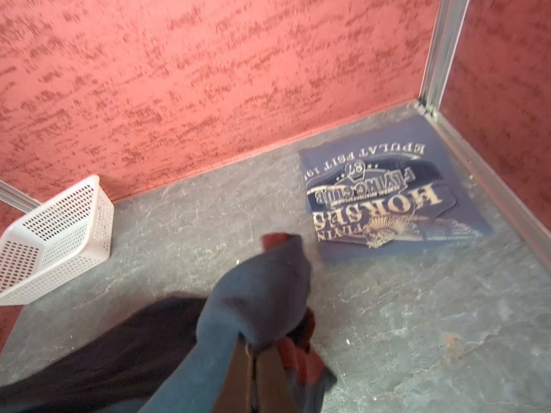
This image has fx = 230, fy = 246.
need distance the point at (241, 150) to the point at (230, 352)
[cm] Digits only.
60.2
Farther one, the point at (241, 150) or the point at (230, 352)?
point at (241, 150)
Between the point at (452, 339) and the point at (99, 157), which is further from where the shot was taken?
point at (99, 157)
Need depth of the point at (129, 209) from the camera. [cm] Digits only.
66.0
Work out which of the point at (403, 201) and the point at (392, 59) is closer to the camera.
point at (403, 201)
